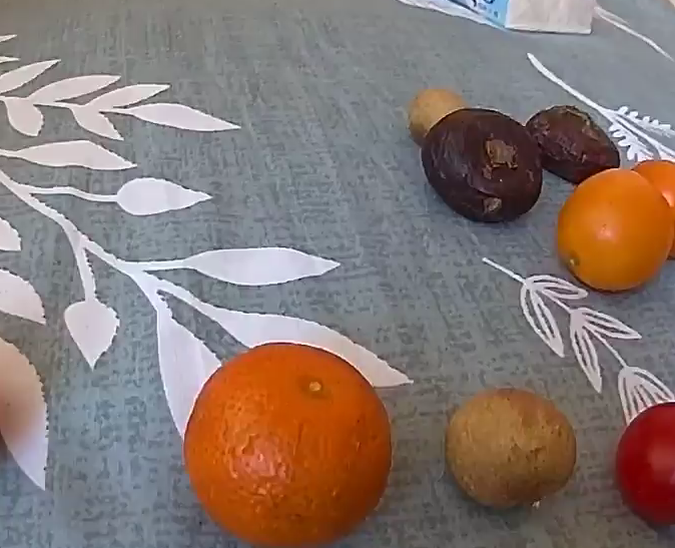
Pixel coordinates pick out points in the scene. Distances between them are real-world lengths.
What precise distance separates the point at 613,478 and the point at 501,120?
120 millimetres

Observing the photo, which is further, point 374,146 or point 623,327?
point 374,146

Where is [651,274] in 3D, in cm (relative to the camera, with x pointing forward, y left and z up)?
(18.1, -10.1, 0.5)

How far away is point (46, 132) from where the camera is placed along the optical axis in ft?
0.690

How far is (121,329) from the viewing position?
14.6 cm

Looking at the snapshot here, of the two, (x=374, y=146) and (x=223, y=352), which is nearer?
(x=223, y=352)

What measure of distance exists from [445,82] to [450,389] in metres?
0.179

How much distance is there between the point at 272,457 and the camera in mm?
98

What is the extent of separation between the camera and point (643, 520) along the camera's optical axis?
0.130 metres

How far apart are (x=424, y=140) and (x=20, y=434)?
0.154m

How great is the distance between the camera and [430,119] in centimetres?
22.1

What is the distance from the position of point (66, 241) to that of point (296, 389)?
0.318ft

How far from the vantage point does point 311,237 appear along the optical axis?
183 mm

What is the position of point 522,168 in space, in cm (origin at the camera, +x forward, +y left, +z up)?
(19.9, -6.2, 3.7)

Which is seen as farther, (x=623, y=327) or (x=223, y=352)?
(x=623, y=327)

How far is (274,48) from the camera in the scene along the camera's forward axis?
281 mm

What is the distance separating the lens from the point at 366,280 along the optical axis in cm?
17.3

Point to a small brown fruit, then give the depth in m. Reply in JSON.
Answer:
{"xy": [509, 447], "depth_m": 0.117}

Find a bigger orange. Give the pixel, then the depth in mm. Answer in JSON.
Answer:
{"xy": [288, 447], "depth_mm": 98}
